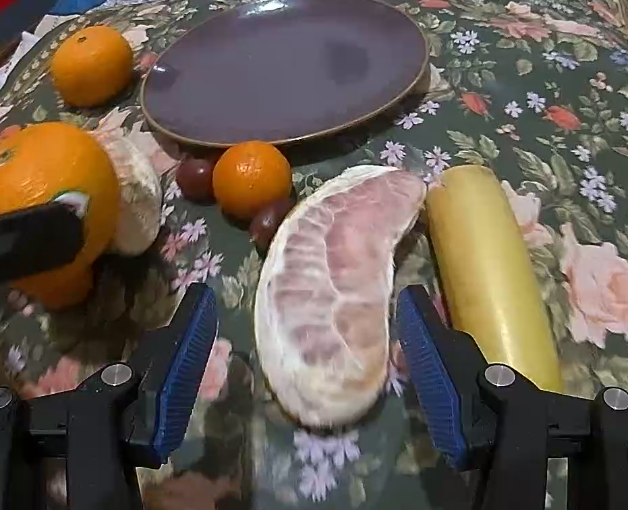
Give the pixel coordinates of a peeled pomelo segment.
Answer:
(334, 287)

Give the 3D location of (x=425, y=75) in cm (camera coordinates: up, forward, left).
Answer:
(11.0, 23.8, -7.1)

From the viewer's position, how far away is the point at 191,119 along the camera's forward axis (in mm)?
238

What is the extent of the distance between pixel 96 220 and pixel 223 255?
0.07m

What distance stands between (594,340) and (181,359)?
0.536 ft

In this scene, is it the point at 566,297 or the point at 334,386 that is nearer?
the point at 334,386

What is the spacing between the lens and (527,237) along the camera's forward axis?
0.567 feet

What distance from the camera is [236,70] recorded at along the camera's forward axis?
0.877ft

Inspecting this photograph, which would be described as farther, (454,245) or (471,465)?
(454,245)

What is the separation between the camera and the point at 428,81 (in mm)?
236

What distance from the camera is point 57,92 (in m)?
0.26

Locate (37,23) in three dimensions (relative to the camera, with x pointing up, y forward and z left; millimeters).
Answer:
(604, 824, 763)

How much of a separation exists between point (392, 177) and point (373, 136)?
5.3 centimetres

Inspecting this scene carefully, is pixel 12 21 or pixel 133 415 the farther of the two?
pixel 12 21

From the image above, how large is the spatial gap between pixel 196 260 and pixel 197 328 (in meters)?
0.08

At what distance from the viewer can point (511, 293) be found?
0.430 ft

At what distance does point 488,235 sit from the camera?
14.3 centimetres

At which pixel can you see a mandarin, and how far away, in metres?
(251, 179), 0.174 metres

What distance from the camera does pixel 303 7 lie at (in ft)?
0.97
